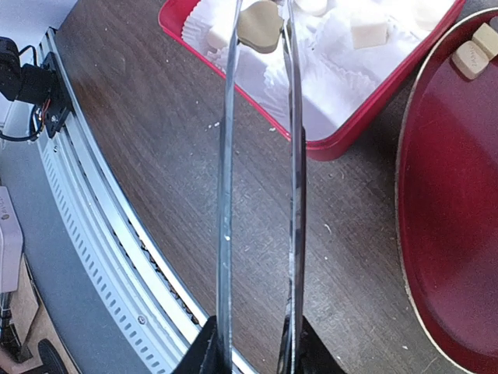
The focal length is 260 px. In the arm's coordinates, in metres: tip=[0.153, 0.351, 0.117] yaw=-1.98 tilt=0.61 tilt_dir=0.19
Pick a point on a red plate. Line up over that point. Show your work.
Red plate: pixel (447, 188)
Where the gripper would land: (308, 266)
Error right in the image ≈ 0.105 m
Error up in the image ≈ 0.053 m
Image right, in the arm's axes = (cos(yaw), sin(yaw)) = (cos(-1.98), sin(-1.98)) = (-0.398, -0.917)
Image up, in the arm's axes = (-sin(yaw), cos(yaw)) = (0.917, -0.398)
Move = error right * image right + error up * image up = 0.105 * (-0.398, -0.917) + 0.053 * (0.917, -0.398) = (0.007, -0.117) m
New position = tip + move = (0.153, 0.351) + (0.007, -0.117) = (0.160, 0.234) m
Distance to move = sqrt(0.007^2 + (-0.117)^2) = 0.117 m
Lined up to begin with (within 0.02 m)? 0.117 >= 0.02, so no
